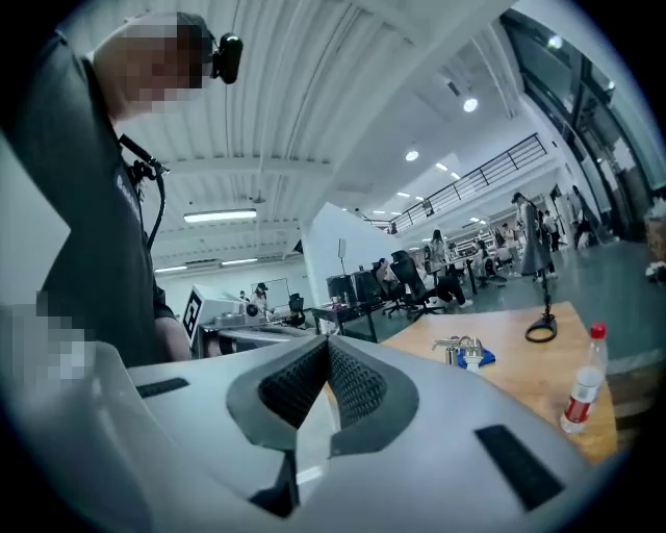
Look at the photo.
What is the distance between the camera and the spot at [295, 218]?
3.53 m

Which is the closer of the two, the spot at [440, 254] or the spot at [285, 353]?
The spot at [285, 353]

How much more distant than the spot at [313, 265] is the spot at [297, 304]?
0.68 m

The spot at [441, 246] is how far from the camera?
2.97 m

From this vantage point, how far off is the spot at [218, 199]?
2.14 m

